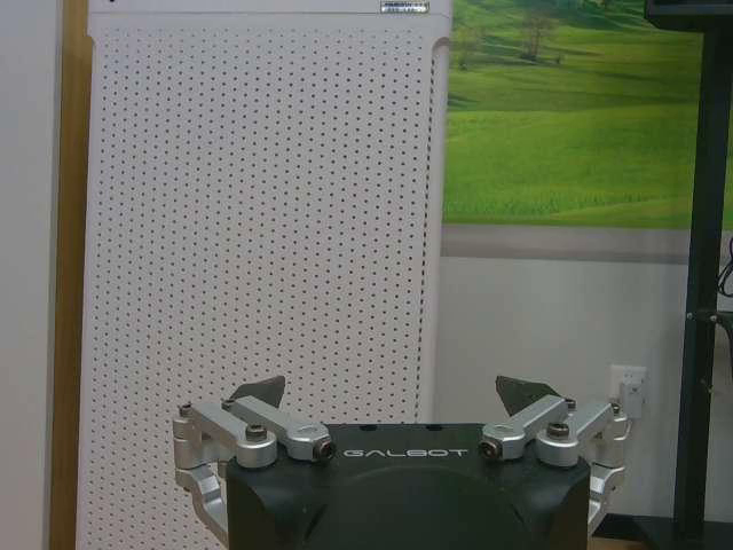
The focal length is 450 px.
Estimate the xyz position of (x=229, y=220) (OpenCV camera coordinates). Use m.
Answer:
(-0.204, -0.092, 0.664)

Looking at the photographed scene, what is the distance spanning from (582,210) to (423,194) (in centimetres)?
64.8

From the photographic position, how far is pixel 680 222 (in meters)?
1.083

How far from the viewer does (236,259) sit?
2.179 ft

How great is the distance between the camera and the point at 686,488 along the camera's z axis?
97.1cm

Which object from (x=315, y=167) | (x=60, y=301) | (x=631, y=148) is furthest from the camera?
(x=631, y=148)

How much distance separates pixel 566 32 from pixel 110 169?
3.511ft

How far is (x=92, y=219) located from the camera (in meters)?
0.683

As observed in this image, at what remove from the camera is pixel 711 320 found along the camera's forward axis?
35.72 inches

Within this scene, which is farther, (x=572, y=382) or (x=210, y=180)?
(x=572, y=382)

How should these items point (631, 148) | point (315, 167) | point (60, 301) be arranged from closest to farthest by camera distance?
point (315, 167), point (60, 301), point (631, 148)

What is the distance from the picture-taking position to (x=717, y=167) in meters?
0.943

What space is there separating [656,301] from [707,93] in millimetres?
473

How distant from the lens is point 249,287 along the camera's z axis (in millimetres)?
663

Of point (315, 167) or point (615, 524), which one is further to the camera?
point (615, 524)

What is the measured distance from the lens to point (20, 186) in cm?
72.1

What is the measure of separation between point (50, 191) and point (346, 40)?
52.3cm

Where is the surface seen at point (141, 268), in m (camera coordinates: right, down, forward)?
(-0.340, -0.021, 0.675)

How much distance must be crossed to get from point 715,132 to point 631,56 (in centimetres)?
28.6

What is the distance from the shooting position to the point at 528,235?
1.123m

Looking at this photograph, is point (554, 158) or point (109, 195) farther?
point (554, 158)

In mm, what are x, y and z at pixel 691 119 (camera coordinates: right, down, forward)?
(777, -393, 1073)

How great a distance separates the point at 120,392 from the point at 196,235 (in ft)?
0.871
